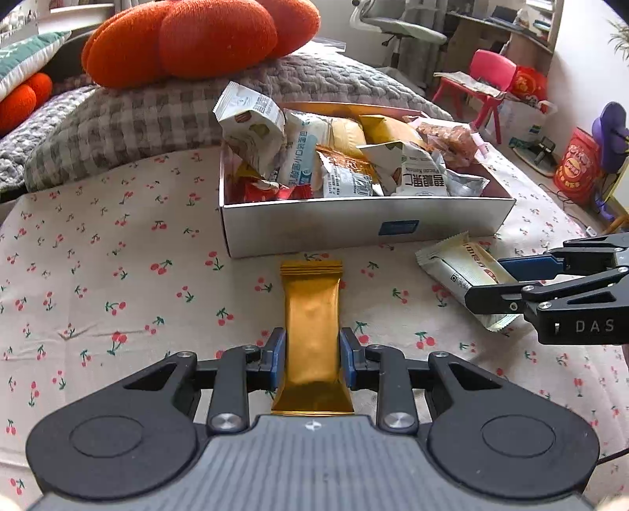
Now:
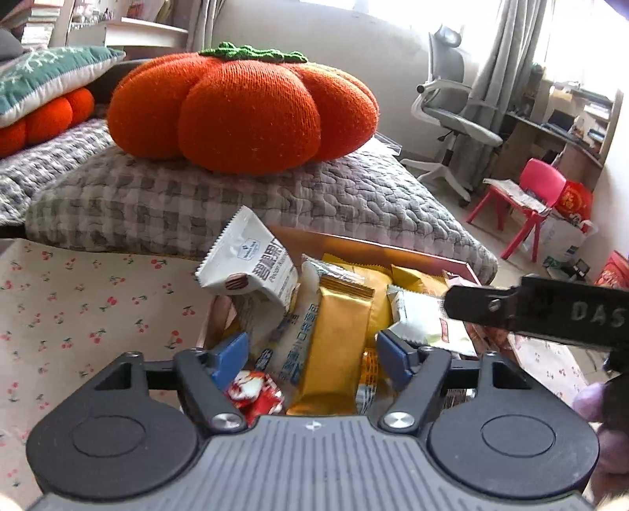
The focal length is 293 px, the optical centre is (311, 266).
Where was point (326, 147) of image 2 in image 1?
[282, 42]
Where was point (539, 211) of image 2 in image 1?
[494, 95]
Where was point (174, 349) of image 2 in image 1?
[194, 204]
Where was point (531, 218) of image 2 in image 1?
[487, 102]
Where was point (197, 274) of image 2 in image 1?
[214, 112]
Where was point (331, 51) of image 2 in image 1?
out of view
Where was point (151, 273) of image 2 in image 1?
[157, 167]
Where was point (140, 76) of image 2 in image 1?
[112, 25]
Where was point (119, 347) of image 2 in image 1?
[145, 219]
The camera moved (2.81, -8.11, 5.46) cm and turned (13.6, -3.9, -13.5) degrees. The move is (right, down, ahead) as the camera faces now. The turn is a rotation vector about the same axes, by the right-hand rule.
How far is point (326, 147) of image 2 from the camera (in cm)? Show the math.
In image 1: (282, 42)
Lens distortion: too large to triangulate
Depth ≈ 29.8 cm
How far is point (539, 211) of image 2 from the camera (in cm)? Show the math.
In image 1: (494, 95)
Lens distortion: too large to triangulate
Depth ≈ 107.9 cm
